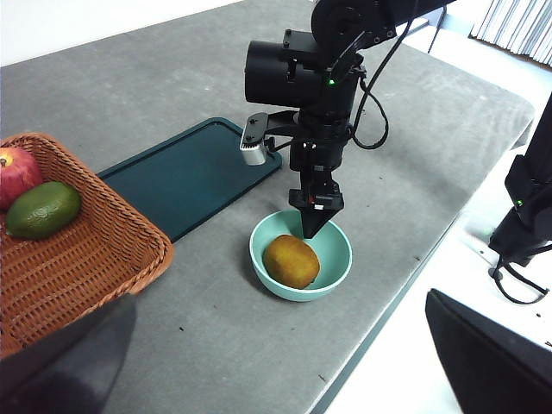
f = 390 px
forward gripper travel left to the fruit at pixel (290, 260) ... 0.302 metres.
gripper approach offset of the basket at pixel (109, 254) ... 0.314 metres.
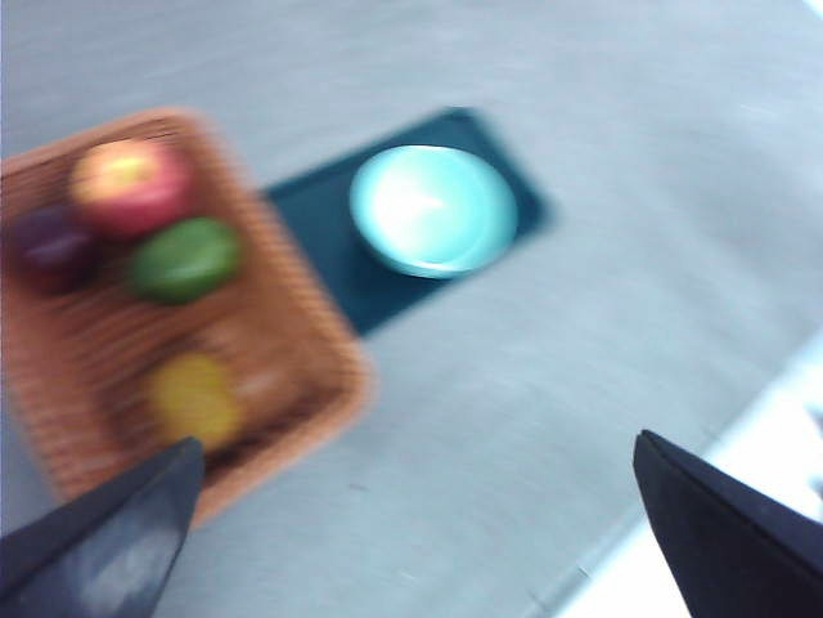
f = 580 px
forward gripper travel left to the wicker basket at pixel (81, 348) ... 0.286 metres.
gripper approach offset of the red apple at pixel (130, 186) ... 0.313 metres.
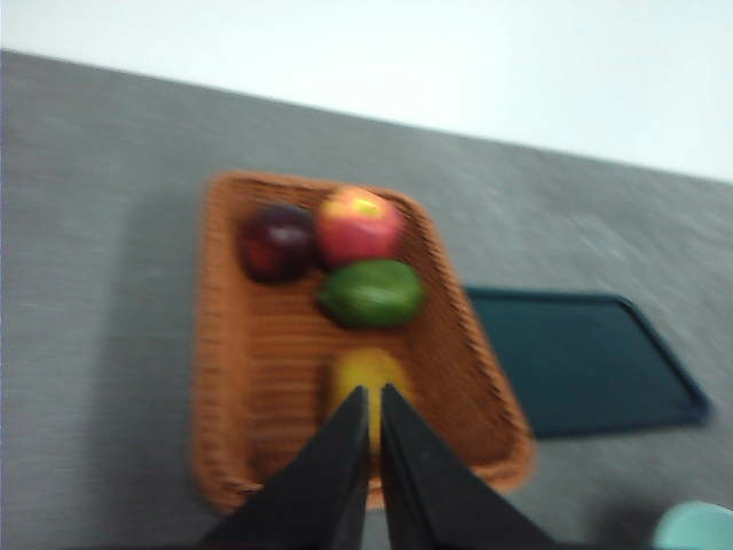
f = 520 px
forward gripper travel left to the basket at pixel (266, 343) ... 0.234 metres.
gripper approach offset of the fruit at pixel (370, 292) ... 0.252 metres.
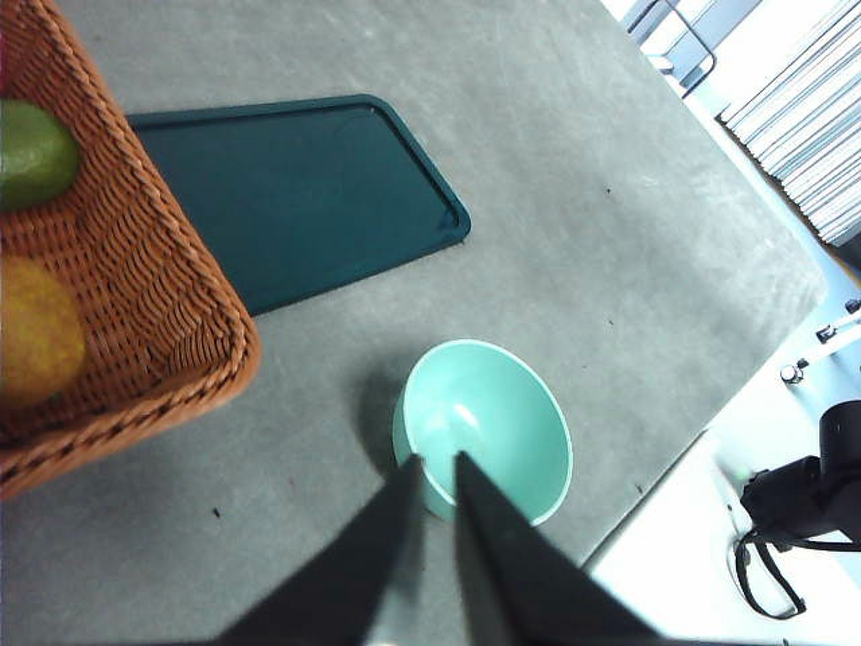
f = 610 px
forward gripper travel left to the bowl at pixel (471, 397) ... 0.272 metres.
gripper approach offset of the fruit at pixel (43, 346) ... 0.146 metres.
